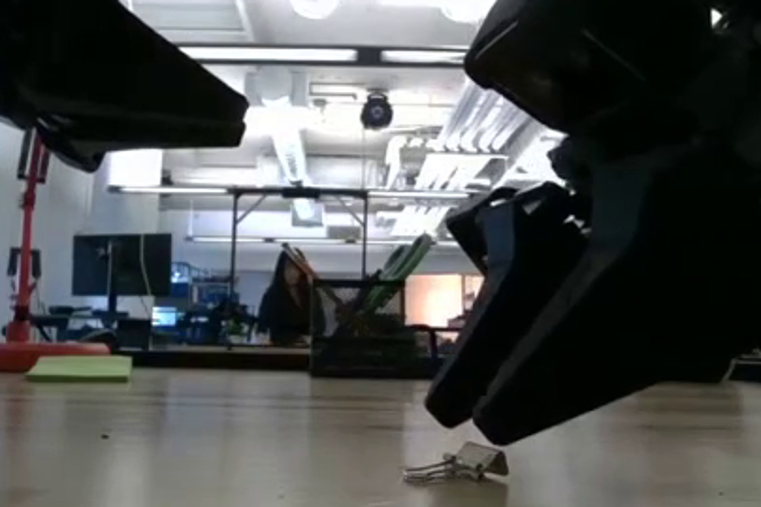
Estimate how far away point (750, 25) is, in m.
0.185
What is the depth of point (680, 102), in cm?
17.0
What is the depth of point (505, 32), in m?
0.183
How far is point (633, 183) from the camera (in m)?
0.157
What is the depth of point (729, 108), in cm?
18.1
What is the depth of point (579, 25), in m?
0.168
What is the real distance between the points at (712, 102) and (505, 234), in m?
0.071
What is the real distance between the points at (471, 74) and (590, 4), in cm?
4.5
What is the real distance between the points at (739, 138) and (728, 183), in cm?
4.0
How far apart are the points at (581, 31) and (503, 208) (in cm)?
6.5
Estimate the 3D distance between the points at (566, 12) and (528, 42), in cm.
1.7
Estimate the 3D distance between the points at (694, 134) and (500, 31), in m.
0.064
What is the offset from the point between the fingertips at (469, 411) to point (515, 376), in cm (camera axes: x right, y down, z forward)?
0.8, -1.3, -1.7
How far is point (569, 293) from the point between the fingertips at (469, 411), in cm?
4.4
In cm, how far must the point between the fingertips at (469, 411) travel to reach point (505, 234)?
6.8
